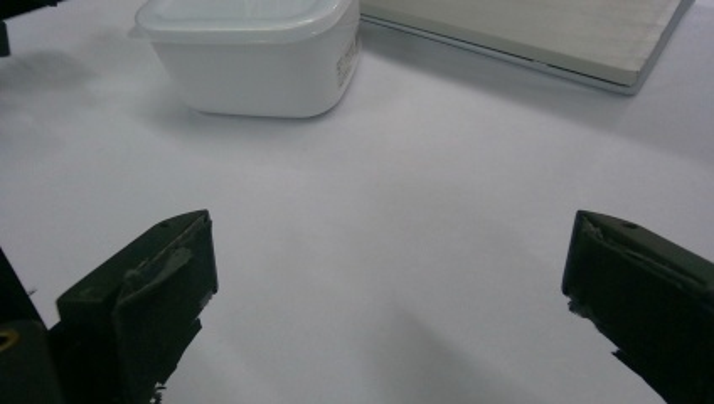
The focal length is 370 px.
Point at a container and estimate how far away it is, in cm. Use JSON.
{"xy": [253, 58], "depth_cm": 20.4}
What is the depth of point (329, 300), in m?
0.158
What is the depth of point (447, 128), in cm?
22.3
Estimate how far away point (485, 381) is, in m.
0.133
